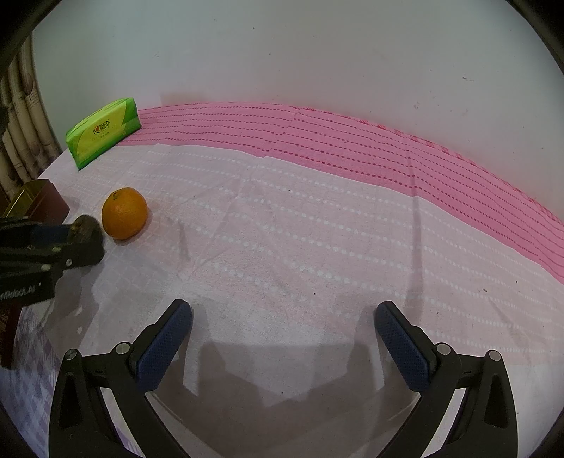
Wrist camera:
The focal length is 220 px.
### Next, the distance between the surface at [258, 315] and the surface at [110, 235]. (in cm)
12.3

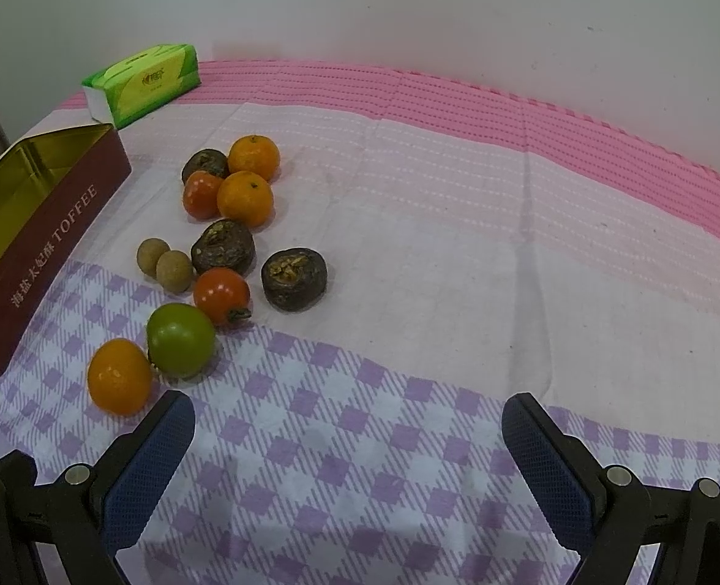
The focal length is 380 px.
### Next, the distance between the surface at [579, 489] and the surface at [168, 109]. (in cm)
48.7

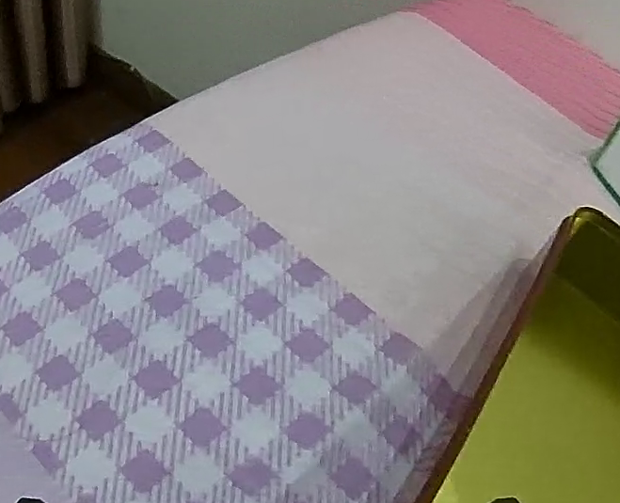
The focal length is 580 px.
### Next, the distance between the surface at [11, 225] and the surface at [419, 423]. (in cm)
19.1

